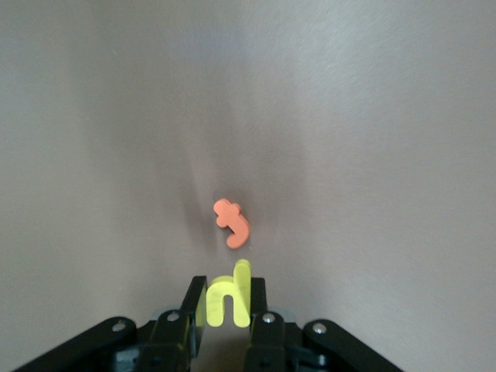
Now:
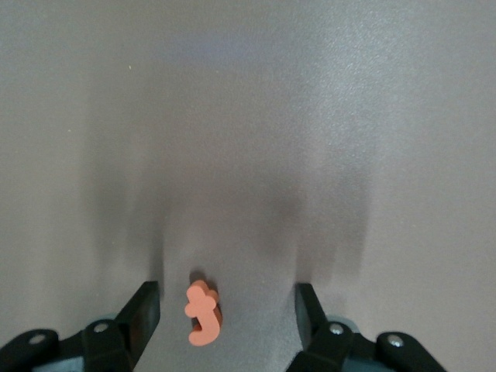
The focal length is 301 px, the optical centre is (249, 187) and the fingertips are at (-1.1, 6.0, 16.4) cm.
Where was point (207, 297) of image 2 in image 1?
[231, 209]
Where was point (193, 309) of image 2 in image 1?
[223, 220]
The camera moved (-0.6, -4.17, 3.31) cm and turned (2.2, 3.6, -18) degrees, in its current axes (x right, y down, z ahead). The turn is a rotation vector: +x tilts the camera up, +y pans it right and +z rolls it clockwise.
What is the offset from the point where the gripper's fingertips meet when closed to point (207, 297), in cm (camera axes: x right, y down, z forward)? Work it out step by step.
Match in image 1: (231, 209)
Lens distortion: small
With the camera's turn undone = (231, 209) rotated by (-2.2, -3.6, 18) degrees = (204, 211)
Shift in y = 211 - 297 = -86 px
Pixels from centre = 211 - 187 = 24 px
Depth = (focal length · move down - pixels from centre · move ahead) / shift = (301 · (-4.17) - 24 · 3.31) / (-86) = (-1255.17 - 79.44) / (-86) = -1334.61 / (-86) = 15.5 cm
Right of the camera = (x - centre x) · depth / focal length = (207 - 249) · 15.5 / 301 = -2.2 cm
Down from the camera = (y - centre y) · depth / focal length = (297 - 187) · 15.5 / 301 = 5.7 cm
From the fingertips = (right, down, depth) - fingertips = (-2.2, 5.7, 15.5) - (-1.1, 6.0, 16.4) = (-1.1, -0.3, -0.9) cm
Is that point where the fingertips would close? yes
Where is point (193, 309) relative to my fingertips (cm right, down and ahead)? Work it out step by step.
Match in image 1: (223, 220)
Lens distortion: small
With the camera's turn undone = (223, 220) rotated by (-2.2, -3.6, 18) degrees = (193, 219)
Shift in y = 219 - 309 = -90 px
Pixels from centre = 219 - 187 = 32 px
Depth = (focal length · move down - pixels from centre · move ahead) / shift = (301 · (-4.17) - 32 · 3.31) / (-90) = (-1255.17 - 105.92) / (-90) = -1361.09 / (-90) = 15.1 cm
Right of the camera = (x - centre x) · depth / focal length = (193 - 249) · 15.1 / 301 = -2.8 cm
Down from the camera = (y - centre y) · depth / focal length = (309 - 187) · 15.1 / 301 = 6.1 cm
From the fingertips = (right, down, depth) - fingertips = (-2.8, 6.1, 15.1) - (-1.1, 6.0, 16.4) = (-1.7, 0.1, -1.3) cm
Is that point where the fingertips would close? yes
